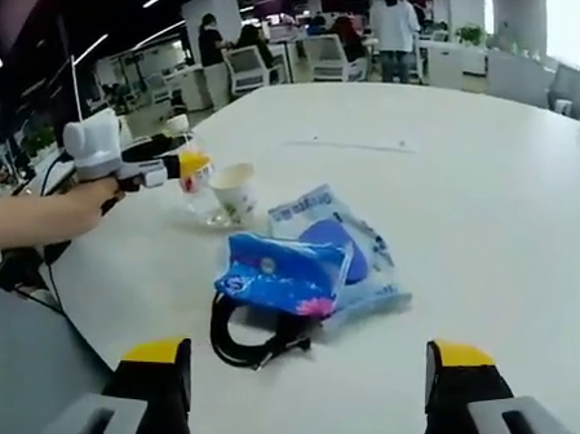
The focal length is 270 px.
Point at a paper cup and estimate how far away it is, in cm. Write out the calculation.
Pixel: (222, 177)
Edge pixels: (231, 166), (234, 223)
Size in pixels = √((234 − 231)² + (223 − 166)²) = 57 px
True size ≈ 8.6 cm
Depth = focal length × true size ÷ size in pixels = 270 × 8.6 ÷ 57 = 40.7 cm
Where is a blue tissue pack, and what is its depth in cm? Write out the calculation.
Pixel: (295, 277)
Edge pixels: (277, 309), (288, 240)
Size in pixels = √((288 − 277)² + (309 − 240)²) = 70 px
True size ≈ 7.5 cm
Depth = focal length × true size ÷ size in pixels = 270 × 7.5 ÷ 70 = 28.9 cm
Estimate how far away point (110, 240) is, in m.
0.448
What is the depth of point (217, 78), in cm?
315.7
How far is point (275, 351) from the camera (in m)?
0.248
